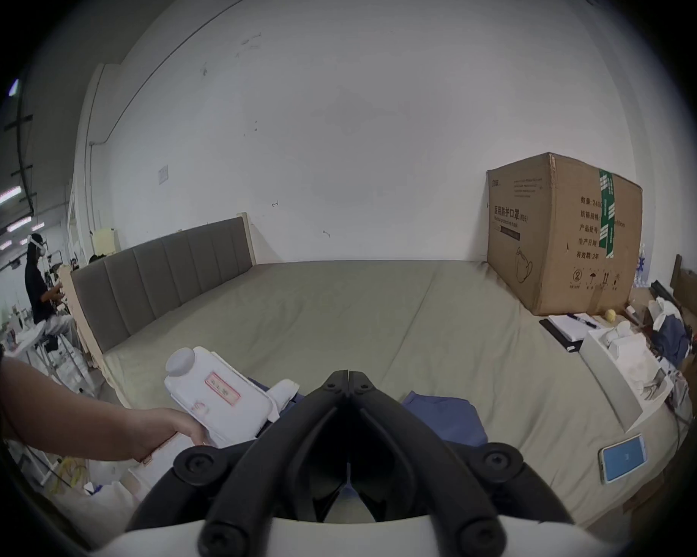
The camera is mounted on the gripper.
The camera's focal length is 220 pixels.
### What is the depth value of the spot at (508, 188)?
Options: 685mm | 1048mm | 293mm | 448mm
685mm

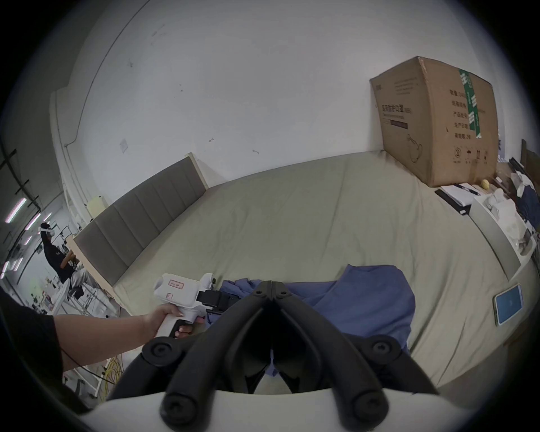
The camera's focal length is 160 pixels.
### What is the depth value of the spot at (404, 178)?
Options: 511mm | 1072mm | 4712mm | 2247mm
511mm

